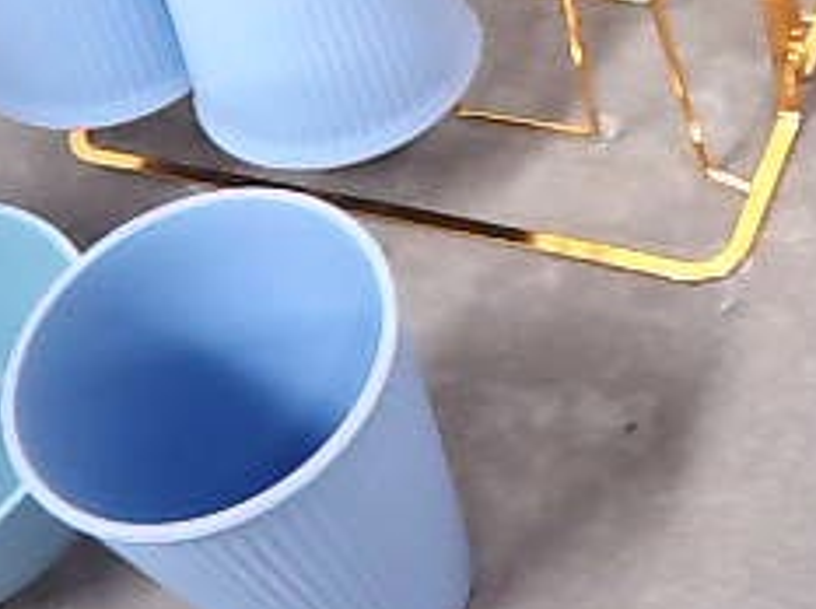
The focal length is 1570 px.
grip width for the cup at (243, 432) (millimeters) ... 108
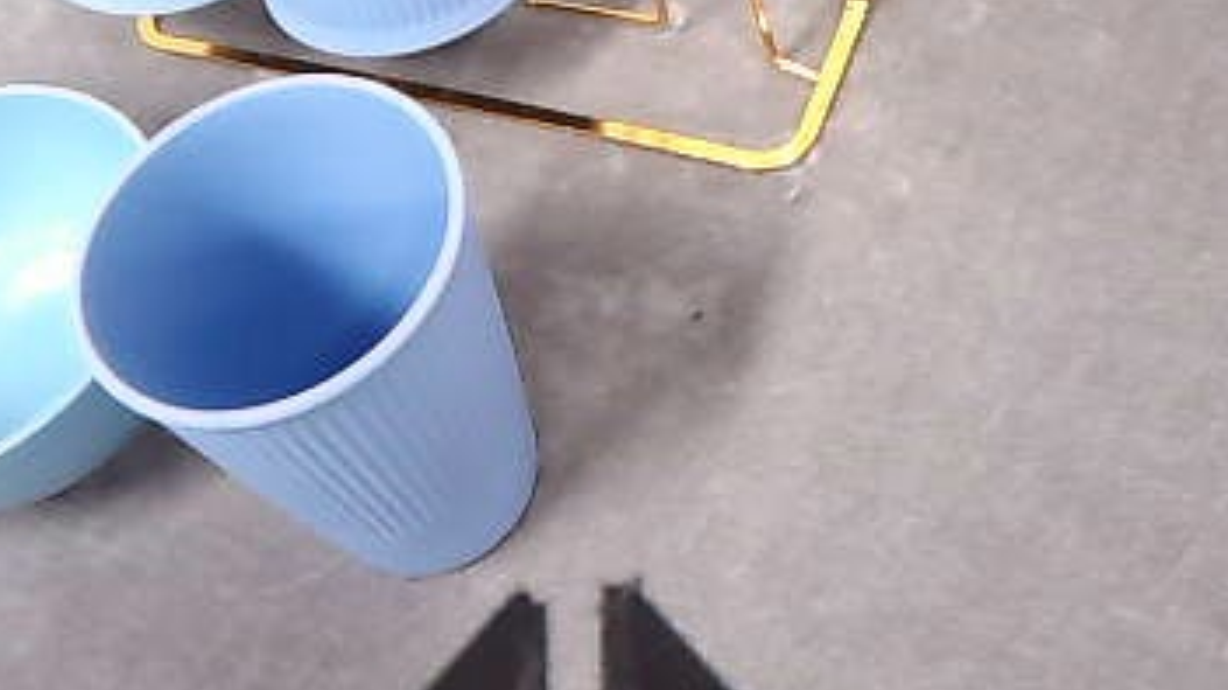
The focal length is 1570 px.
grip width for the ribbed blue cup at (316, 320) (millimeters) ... 76
